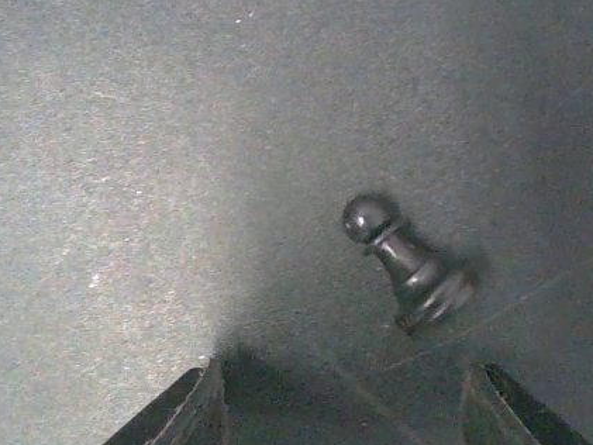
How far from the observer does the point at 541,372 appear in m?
0.10

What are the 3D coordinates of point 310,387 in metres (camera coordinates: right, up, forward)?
(0.003, -0.030, 0.101)

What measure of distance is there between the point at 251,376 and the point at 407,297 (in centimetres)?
3.2

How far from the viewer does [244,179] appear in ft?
0.32

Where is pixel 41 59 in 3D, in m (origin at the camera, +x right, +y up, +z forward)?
(-0.044, 0.028, 0.096)

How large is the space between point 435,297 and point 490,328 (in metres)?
0.01

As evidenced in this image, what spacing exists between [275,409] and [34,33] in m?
0.08

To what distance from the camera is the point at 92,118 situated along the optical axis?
0.318 feet

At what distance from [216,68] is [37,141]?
0.03 meters

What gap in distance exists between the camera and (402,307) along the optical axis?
0.320 ft

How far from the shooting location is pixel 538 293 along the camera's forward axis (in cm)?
9.6

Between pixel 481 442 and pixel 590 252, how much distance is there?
0.04m

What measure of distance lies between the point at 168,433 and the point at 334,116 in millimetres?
55

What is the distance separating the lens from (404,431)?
0.10 meters

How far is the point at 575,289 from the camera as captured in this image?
0.10 m

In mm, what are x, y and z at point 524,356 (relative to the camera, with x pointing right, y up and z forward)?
(41, -24, 97)

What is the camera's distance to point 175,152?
0.10 meters

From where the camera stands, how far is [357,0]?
0.300 ft
